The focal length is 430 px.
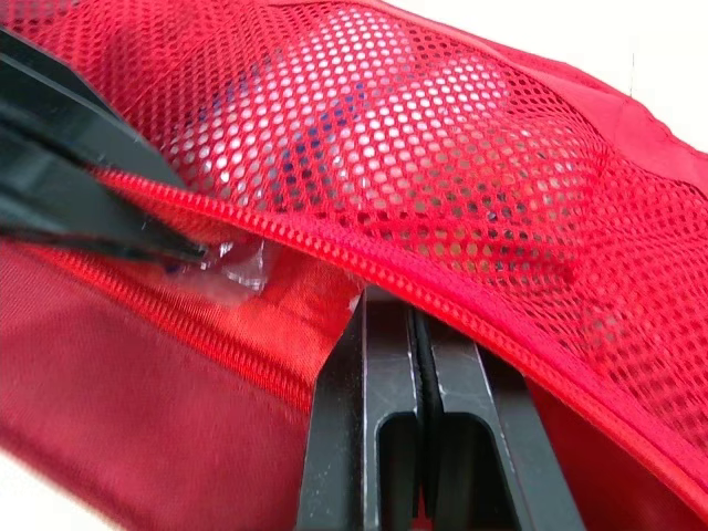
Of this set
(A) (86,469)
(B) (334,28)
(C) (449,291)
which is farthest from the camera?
(B) (334,28)

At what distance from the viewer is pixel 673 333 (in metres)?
0.092

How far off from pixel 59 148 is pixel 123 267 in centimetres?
3.4

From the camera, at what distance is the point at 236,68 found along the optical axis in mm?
113

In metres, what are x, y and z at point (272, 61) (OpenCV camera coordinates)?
(-0.022, -0.054, 0.114)

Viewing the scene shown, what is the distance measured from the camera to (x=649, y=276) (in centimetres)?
10.4

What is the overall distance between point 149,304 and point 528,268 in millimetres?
88

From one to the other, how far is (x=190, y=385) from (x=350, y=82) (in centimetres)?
8.4

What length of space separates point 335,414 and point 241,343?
4.9 cm

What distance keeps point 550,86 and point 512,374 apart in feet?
0.349

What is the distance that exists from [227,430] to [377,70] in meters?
0.096

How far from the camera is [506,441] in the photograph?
2.17 inches

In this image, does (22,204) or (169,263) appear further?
(169,263)

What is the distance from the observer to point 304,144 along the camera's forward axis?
98mm

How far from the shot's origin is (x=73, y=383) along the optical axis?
0.324 feet

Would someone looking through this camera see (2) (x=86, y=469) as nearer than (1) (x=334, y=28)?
Yes

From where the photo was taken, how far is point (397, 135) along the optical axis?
99mm

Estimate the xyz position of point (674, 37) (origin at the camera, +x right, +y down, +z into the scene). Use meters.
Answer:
(0.163, -0.116, 0.218)

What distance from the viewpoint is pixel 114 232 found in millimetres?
81

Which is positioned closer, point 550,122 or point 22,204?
point 22,204

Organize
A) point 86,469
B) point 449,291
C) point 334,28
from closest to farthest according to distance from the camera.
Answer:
1. point 449,291
2. point 86,469
3. point 334,28

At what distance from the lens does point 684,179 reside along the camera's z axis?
0.126m

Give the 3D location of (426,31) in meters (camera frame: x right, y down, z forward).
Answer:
(0.021, -0.068, 0.124)
